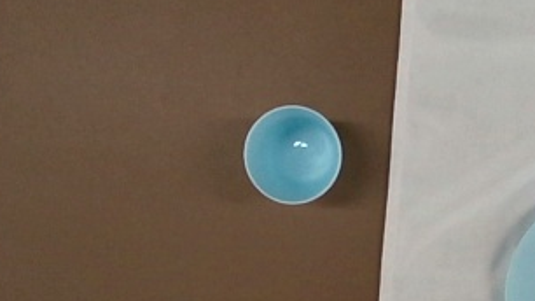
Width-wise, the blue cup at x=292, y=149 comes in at 8.6 centimeters.
